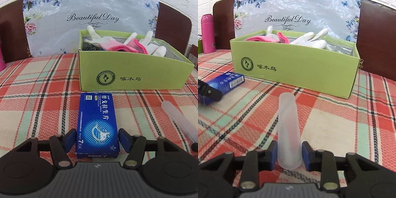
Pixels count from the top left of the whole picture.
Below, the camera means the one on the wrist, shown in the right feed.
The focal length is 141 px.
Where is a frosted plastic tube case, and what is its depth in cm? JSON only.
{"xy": [288, 131], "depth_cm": 14.3}
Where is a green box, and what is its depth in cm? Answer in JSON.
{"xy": [294, 67], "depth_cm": 26.1}
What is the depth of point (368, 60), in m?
0.38
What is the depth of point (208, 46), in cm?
52.2
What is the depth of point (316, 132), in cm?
19.1
